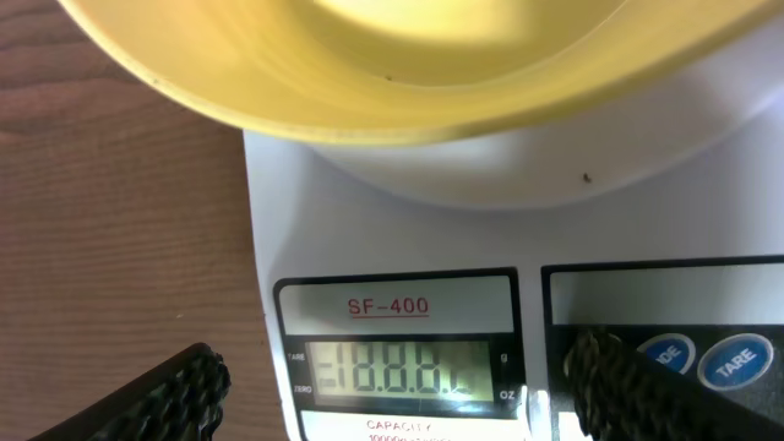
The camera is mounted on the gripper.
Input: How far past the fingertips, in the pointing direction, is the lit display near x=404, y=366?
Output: 1.0 cm
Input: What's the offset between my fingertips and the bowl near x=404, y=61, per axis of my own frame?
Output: 0.3 cm right, then 6.5 cm up, then 2.2 cm forward
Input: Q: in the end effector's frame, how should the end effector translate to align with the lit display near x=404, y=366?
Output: 0.4 cm right, then 1.2 cm down
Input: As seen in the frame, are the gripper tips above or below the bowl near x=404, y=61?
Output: below
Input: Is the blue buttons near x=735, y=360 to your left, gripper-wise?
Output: no
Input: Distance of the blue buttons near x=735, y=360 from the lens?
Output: 8.9 cm
